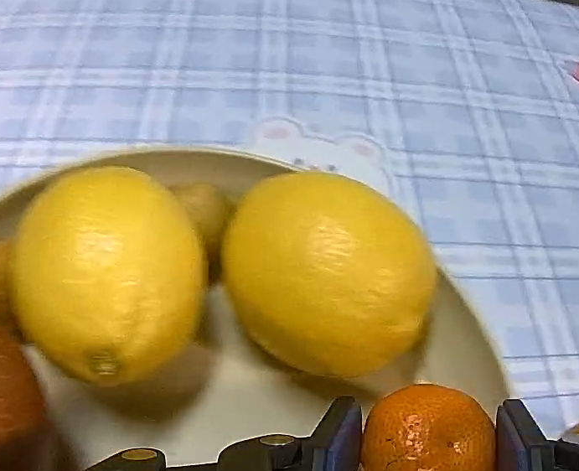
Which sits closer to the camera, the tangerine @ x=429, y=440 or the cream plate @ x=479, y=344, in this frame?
the tangerine
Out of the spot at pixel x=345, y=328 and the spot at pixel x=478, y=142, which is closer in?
the spot at pixel x=345, y=328
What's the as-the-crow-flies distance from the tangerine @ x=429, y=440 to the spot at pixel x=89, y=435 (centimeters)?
9.9 centimeters
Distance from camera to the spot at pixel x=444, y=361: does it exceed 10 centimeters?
yes
